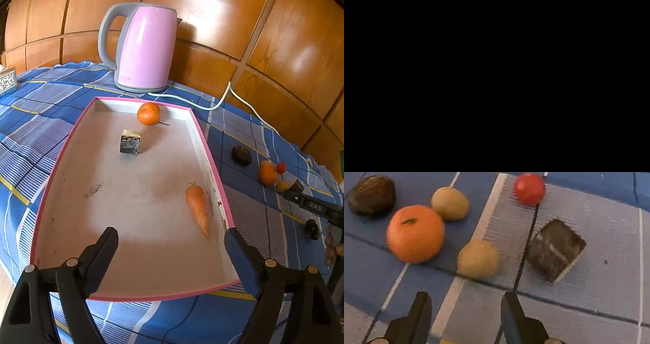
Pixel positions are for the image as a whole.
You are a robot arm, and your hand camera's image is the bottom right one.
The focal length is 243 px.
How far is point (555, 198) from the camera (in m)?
0.188
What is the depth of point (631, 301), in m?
0.133
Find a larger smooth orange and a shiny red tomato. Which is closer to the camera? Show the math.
Larger smooth orange: pixel (415, 233), depth ~ 14.4 cm
Shiny red tomato: pixel (529, 188), depth ~ 17.5 cm
Depths: 14.4 < 17.5
Closer: larger smooth orange
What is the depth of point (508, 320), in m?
0.094
